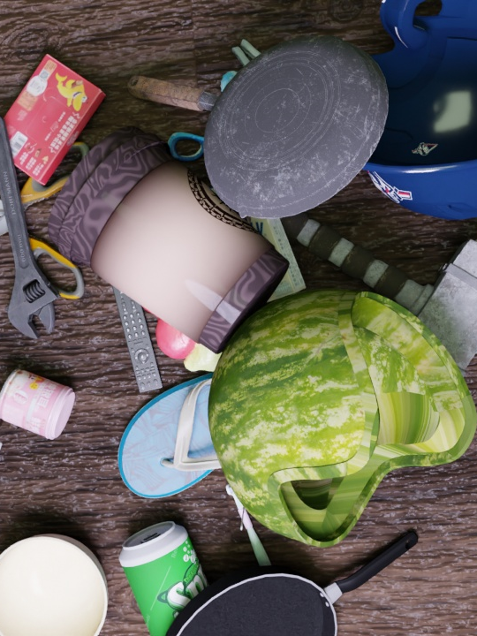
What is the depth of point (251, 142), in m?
0.839
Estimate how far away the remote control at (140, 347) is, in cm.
100.0
